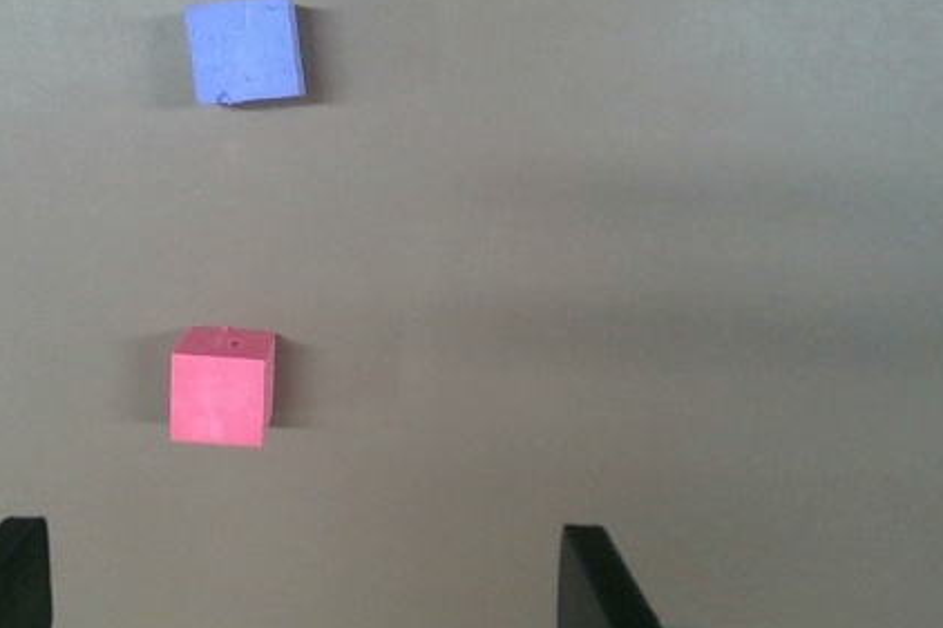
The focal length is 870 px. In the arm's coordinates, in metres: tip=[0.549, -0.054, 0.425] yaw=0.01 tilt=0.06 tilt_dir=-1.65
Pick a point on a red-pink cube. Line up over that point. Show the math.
Red-pink cube: at (222, 369)
Going straight down, the gripper lands at: (348, 247)
Error right in the image ≈ -0.080 m
Error up in the image ≈ -0.068 m
Image right, in the arm's axes = (cos(yaw), sin(yaw)) = (cos(0.01), sin(0.01)) = (1.000, 0.010)
Image up, in the arm's axes = (-sin(yaw), cos(yaw)) = (-0.010, 1.000)
Move = error right × image right + error up × image up = -0.080 × (1.000, 0.010) + (-0.068) × (-0.010, 1.000) = (-0.079, -0.069) m
New position = tip + move = (0.549, -0.054) + (-0.079, -0.069) = (0.470, -0.123) m
Length of the move = √((-0.079)² + (-0.069)²) = 0.105 m
Lined up before moving (within 0.02 m)? 0.105 ≥ 0.02, so no
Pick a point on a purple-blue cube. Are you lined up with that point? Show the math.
Purple-blue cube: at (242, 36)
Going straight down, the gripper lands at: (348, 247)
Error right in the image ≈ -0.059 m
Error up in the image ≈ 0.136 m
Image right, in the arm's axes = (cos(yaw), sin(yaw)) = (cos(0.01), sin(0.01)) = (1.000, 0.010)
Image up, in the arm's axes = (-sin(yaw), cos(yaw)) = (-0.010, 1.000)
Move = error right × image right + error up × image up = -0.059 × (1.000, 0.010) + 0.136 × (-0.010, 1.000) = (-0.060, 0.135) m
New position = tip + move = (0.549, -0.054) + (-0.060, 0.135) = (0.489, 0.081) m
Length of the move = √((-0.060)² + 0.135²) = 0.148 m
Lined up (within 0.02 m)? 0.148 ≥ 0.02, so no
